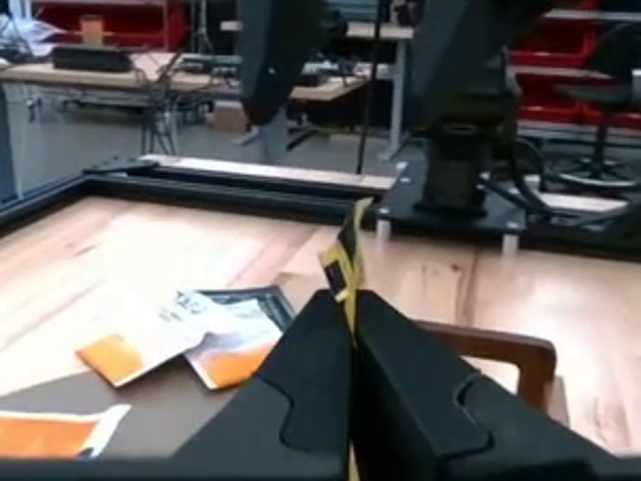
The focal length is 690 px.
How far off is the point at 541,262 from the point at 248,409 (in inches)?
21.19

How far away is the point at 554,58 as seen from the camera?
155.55 inches

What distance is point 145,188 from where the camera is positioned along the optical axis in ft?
2.24

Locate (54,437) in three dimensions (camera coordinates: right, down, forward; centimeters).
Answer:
(-11.7, 8.6, 29.9)

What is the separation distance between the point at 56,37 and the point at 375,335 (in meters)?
2.89

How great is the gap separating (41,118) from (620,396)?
4.65 metres

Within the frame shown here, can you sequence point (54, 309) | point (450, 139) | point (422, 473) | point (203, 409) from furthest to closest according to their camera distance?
point (450, 139) → point (54, 309) → point (203, 409) → point (422, 473)

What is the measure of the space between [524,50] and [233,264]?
3.86m

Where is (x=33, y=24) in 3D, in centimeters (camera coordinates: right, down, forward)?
(-115.1, -86.3, 265.0)

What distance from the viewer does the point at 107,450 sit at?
1.060ft

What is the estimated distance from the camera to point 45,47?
243.8 cm

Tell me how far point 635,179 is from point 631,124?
35.5 cm

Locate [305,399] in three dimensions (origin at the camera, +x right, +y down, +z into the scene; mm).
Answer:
(-2, 16, 70)

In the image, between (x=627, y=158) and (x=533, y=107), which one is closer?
(x=627, y=158)

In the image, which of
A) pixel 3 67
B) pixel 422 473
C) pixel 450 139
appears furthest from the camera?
pixel 3 67

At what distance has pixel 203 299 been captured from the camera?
0.43 meters

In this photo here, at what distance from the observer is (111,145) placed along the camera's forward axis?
384.8cm

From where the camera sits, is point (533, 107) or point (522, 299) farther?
point (533, 107)

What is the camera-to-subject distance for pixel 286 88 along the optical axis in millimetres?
179

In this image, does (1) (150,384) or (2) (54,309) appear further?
(2) (54,309)

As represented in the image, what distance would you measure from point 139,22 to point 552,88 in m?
2.72

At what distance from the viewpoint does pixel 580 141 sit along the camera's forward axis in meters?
4.00

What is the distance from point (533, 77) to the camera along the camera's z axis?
4000 mm
